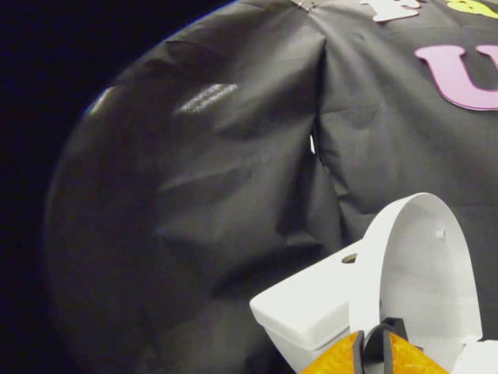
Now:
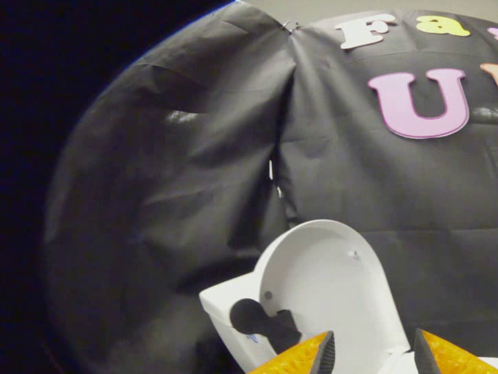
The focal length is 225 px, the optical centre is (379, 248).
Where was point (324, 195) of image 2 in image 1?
[378, 170]
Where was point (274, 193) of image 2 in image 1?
[320, 169]
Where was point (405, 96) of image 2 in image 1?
[458, 67]
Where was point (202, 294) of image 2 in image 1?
[253, 301]
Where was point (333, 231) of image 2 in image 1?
[425, 208]
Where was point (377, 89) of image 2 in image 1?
[425, 59]
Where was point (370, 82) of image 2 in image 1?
[416, 52]
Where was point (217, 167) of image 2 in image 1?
[253, 140]
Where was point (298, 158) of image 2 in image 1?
[344, 129]
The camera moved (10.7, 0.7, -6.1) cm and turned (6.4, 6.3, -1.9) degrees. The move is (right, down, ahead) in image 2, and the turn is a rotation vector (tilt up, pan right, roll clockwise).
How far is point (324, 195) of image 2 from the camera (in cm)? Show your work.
Match in image 1: (378, 170)
Lens distortion: too large to triangulate
Depth by eye ≈ 64.6 cm
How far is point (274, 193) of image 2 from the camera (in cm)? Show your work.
Match in image 1: (320, 169)
Lens distortion: too large to triangulate
Depth by eye ≈ 61.1 cm
